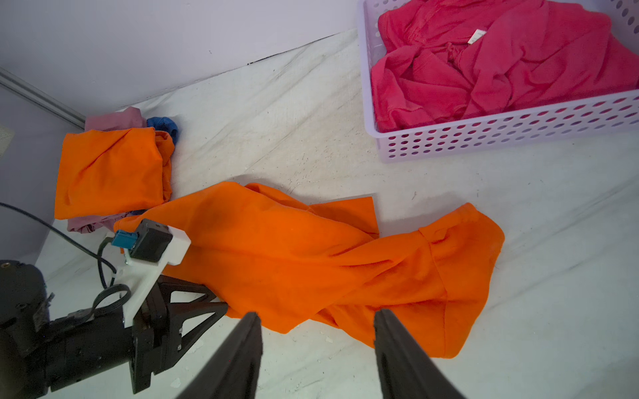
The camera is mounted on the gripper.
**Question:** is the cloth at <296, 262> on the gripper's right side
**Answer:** no

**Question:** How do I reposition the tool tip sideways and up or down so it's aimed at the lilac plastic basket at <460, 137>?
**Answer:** Shift 0.17 metres to the right and 0.02 metres up.

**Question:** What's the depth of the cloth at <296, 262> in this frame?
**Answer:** Its depth is about 0.30 metres.

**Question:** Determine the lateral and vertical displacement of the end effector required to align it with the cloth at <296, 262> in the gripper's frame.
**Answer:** In gripper coordinates, pointing the fingers straight at the cloth at <296, 262> calls for a shift of 0.03 metres to the left and 0.12 metres down.

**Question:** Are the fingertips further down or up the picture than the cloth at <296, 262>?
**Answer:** In the picture, the fingertips appear further down.

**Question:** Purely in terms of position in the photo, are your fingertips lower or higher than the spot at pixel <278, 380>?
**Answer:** In the photo, the fingertips appear higher than the spot at pixel <278, 380>.

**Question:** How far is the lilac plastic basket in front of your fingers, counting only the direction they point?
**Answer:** It's 0.21 metres.

